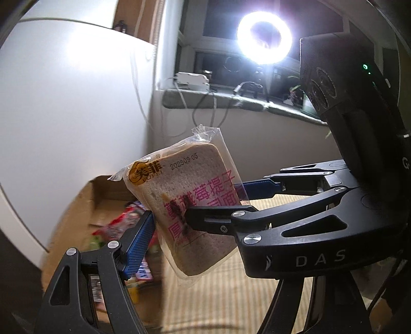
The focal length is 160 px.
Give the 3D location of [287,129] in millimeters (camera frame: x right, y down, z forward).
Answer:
(381, -182, 615)

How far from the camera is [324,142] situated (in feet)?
2.03

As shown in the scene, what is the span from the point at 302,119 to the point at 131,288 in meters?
0.80

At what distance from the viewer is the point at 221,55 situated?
1.11 meters

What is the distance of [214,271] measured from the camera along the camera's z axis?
217mm

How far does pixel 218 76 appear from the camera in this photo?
1.25 m

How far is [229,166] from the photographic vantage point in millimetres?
132

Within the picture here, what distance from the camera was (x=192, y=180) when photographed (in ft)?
0.38

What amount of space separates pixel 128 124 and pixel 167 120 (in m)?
0.22

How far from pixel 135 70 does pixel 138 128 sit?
220mm

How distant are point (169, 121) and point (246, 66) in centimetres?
103.5

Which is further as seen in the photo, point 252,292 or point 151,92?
point 151,92

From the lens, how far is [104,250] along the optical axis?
0.204 ft

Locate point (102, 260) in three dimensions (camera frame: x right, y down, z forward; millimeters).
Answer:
(-47, 43, 54)

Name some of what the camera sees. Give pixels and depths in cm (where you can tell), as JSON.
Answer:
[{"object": "white power strip", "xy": [192, 78], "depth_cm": 60.7}, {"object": "open cardboard box", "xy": [103, 195], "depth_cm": 30.3}, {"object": "bright ring light", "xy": [264, 36]}, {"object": "windowsill", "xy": [206, 100], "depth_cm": 58.9}]

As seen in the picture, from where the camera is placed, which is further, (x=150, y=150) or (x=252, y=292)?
(x=150, y=150)

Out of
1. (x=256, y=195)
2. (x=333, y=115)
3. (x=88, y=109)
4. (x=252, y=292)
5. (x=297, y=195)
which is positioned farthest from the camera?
(x=297, y=195)

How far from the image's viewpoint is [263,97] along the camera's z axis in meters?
0.67
